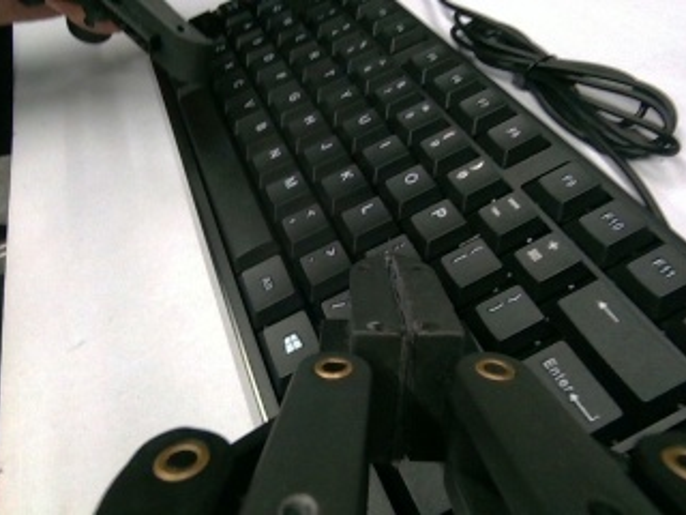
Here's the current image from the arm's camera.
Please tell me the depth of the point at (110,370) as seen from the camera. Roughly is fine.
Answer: About 165mm
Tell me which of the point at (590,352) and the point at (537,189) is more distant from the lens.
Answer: The point at (537,189)
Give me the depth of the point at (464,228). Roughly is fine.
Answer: About 147mm
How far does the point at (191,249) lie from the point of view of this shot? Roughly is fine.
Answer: About 190mm
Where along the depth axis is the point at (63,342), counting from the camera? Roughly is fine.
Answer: About 176mm
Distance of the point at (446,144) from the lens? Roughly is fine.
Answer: About 166mm
